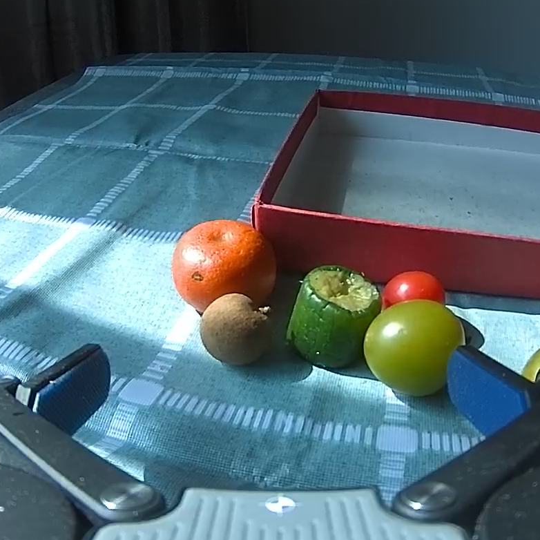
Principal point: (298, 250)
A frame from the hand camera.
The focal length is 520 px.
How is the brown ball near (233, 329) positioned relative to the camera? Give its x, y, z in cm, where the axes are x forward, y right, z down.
(18.3, -1.7, 3.8)
